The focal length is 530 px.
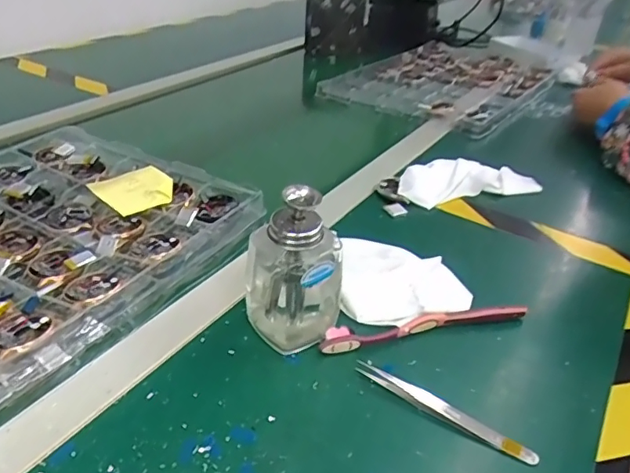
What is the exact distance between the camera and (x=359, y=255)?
507 mm

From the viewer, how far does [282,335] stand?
1.295 feet

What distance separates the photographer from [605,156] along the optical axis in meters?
0.744

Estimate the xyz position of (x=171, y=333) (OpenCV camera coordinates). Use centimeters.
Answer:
(-11.1, 7.6, 41.4)

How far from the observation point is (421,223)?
587 mm

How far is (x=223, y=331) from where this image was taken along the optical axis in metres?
0.416

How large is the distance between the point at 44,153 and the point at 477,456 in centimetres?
54.6

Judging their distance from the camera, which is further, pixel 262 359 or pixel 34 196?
pixel 34 196

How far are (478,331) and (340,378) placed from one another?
129 millimetres

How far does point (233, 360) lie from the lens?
392 millimetres

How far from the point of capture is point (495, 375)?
0.398 metres

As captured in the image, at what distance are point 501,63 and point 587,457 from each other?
95.0 cm

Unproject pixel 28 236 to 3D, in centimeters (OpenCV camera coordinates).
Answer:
(-26.6, 0.0, 49.4)

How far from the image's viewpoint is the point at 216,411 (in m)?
0.353

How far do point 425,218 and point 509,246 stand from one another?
3.69 inches

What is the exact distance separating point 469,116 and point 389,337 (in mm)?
479

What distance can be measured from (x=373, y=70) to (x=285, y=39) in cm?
23.1

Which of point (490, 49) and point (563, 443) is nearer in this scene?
point (563, 443)

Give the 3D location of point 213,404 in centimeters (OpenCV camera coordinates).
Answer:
(-6.8, 11.3, 35.8)

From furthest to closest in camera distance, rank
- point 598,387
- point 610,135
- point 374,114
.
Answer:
point 374,114 > point 610,135 > point 598,387

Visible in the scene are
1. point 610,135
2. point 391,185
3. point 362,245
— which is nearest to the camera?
point 362,245

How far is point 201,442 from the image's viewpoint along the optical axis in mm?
334
